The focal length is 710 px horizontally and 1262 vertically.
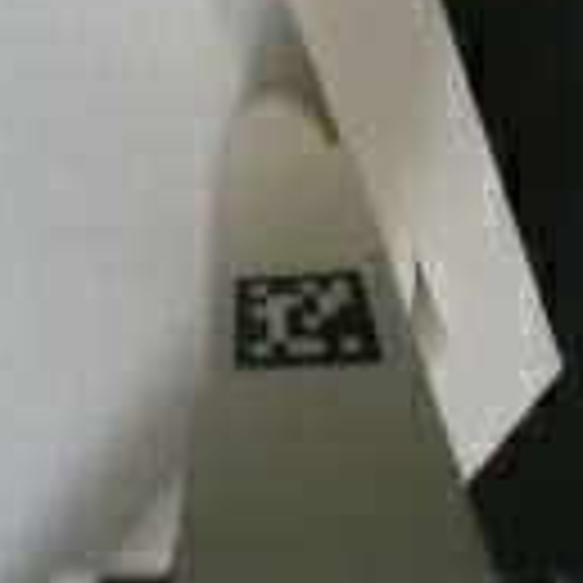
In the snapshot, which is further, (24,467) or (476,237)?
(24,467)

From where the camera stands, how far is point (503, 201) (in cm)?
16.4

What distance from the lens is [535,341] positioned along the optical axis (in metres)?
0.17

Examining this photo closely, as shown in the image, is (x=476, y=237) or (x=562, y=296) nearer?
(x=476, y=237)

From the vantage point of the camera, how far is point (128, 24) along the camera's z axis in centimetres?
17.5

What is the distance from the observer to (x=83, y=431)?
193 millimetres

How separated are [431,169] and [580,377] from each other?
0.07m

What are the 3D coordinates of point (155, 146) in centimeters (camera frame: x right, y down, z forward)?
(-3.5, -2.1, 18.1)

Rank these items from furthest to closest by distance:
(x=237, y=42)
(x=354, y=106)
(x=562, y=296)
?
(x=562, y=296) > (x=237, y=42) > (x=354, y=106)

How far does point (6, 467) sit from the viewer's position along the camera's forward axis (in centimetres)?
19.3

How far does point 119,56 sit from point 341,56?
58 mm

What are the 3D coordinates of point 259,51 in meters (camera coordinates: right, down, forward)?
(-0.008, -0.034, 0.179)

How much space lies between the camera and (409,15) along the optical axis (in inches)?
6.05

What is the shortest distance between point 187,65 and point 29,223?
0.154ft

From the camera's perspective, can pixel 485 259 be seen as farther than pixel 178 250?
No

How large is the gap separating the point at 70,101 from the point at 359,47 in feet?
0.24

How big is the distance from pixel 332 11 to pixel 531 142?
0.07 meters

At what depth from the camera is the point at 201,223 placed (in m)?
0.18

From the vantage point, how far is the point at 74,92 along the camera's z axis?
177 millimetres

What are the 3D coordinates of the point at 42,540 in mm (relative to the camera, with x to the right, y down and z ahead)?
(-69, 39, 198)

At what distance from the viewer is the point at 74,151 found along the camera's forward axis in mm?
179

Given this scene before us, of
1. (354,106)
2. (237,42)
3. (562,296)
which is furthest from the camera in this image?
(562,296)

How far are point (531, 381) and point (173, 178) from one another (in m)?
0.09
